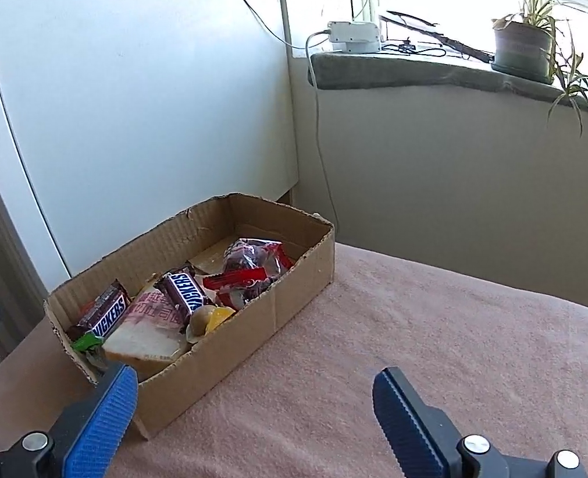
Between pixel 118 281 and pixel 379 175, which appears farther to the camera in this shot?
pixel 379 175

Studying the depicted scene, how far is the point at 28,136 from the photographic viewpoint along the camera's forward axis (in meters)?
0.298

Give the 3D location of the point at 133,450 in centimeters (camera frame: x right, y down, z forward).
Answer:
(-11.8, 15.8, 21.5)

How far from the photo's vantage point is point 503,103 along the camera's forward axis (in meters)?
0.583

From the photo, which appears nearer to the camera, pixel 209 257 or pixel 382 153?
pixel 209 257

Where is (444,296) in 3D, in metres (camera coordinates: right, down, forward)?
(0.158, 0.056, 0.349)

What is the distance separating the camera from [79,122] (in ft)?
1.163

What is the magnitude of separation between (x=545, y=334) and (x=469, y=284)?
10.5 centimetres

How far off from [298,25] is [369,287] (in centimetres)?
66.9

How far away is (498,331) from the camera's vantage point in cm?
30.0

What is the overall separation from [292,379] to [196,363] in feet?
0.278

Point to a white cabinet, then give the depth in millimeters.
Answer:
(134,110), 427 millimeters

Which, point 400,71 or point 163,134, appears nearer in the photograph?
point 163,134

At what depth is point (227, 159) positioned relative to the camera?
2.094ft

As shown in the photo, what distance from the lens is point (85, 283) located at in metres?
0.317

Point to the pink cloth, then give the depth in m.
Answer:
(454, 361), 0.279 m

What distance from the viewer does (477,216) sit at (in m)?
0.712

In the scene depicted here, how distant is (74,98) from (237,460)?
40.9 cm

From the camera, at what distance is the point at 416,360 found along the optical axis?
284 mm
